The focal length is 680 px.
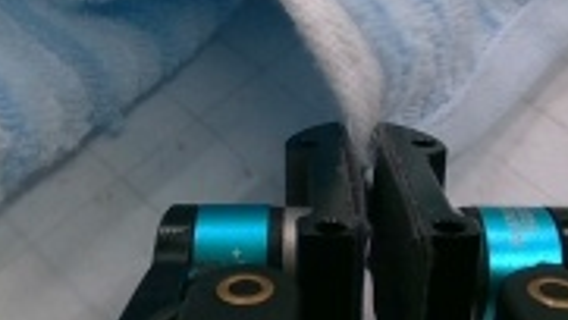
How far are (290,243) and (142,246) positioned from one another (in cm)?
4.7

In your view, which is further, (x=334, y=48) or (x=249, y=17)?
(x=249, y=17)

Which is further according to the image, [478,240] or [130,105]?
[130,105]

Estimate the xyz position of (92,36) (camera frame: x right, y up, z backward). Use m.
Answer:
(-0.036, 0.024, -0.130)

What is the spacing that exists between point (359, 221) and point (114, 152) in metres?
0.07

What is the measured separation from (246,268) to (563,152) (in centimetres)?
10.1

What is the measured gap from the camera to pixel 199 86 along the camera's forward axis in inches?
5.60

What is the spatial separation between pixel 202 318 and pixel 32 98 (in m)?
0.07

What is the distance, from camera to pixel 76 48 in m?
0.13

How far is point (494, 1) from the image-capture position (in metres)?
0.15

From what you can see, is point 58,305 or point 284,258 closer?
point 284,258

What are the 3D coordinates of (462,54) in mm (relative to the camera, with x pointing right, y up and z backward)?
(34, 20, -128)

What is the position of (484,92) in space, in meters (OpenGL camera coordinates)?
(0.040, 0.014, -0.136)

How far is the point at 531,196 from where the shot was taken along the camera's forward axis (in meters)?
0.14

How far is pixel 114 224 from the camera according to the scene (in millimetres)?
121

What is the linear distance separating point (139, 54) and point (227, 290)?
0.256ft

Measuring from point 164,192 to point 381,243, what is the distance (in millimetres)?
51

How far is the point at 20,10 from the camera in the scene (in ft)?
0.41

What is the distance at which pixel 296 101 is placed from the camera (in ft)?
0.47

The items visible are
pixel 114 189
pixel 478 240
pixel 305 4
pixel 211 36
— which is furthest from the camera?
pixel 211 36

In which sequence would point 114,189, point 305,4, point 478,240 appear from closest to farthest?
1. point 478,240
2. point 305,4
3. point 114,189

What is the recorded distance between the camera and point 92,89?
0.13 m

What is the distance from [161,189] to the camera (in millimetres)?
127
